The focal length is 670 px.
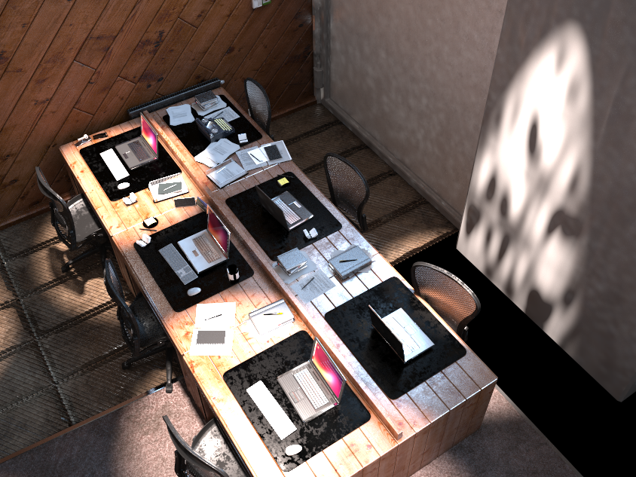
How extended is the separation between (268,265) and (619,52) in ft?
9.27

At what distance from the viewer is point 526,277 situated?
18.0 feet

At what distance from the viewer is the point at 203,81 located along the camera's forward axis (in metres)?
6.90

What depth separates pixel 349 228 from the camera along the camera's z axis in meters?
5.56

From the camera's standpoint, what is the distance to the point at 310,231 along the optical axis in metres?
5.51

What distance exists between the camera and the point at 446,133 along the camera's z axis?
242 inches

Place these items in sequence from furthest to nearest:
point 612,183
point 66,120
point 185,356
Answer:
point 66,120, point 185,356, point 612,183

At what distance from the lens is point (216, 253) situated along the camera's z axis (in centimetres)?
533

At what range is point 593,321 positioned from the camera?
5.00 meters

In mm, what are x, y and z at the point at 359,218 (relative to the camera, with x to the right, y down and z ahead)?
(363, -177, 5802)

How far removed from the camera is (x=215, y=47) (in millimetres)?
6709

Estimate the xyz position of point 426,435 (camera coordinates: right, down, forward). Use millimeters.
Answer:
(730, 1317, 4505)

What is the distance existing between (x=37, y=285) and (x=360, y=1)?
160 inches

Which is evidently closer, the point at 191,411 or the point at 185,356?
the point at 185,356

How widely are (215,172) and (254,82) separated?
104 centimetres

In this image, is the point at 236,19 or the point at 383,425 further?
the point at 236,19

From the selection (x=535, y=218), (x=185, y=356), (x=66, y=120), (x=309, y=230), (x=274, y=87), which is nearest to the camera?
(x=185, y=356)

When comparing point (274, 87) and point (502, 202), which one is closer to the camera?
point (502, 202)

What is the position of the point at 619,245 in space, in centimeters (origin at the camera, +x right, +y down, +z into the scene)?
(201, 4, 446)

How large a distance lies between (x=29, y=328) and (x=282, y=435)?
2766mm

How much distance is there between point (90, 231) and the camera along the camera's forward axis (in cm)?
594

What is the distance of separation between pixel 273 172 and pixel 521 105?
7.54 feet

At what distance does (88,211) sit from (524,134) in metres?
3.86
